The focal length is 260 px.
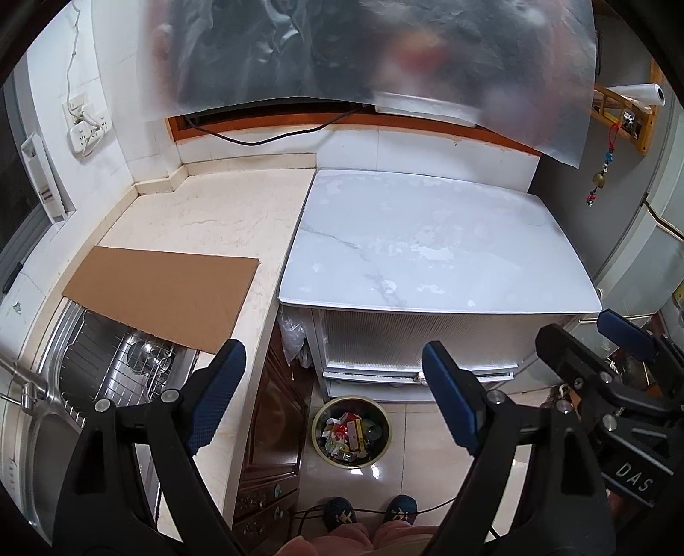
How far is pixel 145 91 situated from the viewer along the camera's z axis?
0.43m

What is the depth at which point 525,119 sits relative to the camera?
0.42 m

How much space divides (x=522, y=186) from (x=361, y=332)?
2.175 feet

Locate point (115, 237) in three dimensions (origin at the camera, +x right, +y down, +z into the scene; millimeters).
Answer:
(-658, -111, 580)

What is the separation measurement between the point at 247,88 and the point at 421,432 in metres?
1.36

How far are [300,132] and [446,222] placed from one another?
0.43 metres

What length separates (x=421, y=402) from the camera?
40.46 inches

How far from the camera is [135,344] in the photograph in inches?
14.52

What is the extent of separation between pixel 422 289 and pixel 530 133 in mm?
488

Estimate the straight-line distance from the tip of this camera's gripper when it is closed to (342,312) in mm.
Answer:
331

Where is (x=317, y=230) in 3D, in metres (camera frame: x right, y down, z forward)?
(-0.040, -0.092, 0.547)

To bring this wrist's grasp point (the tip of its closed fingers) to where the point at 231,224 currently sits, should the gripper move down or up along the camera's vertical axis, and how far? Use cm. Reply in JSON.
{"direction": "up", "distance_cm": 14.8}

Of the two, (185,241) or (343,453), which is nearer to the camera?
(185,241)

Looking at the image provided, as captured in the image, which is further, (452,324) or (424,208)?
(424,208)

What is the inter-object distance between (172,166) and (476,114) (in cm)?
88.4

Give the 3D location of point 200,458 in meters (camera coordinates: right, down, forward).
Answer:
(-0.177, 0.240, 0.249)

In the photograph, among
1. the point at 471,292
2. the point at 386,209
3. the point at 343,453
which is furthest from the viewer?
the point at 343,453

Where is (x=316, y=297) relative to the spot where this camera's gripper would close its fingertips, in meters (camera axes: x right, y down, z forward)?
(-0.033, 0.004, 0.305)

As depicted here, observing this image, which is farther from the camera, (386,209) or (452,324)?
(386,209)

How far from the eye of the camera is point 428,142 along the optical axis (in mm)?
600

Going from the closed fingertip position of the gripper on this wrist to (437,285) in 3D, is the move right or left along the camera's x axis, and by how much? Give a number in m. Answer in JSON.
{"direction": "right", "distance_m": 0.180}

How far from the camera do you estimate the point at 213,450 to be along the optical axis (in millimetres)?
261

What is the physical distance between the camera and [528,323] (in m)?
0.43

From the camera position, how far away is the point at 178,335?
1.221ft

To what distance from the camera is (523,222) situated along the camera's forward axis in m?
0.58

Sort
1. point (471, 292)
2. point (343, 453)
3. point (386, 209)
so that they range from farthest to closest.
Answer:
1. point (343, 453)
2. point (386, 209)
3. point (471, 292)

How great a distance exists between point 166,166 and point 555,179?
1207 millimetres
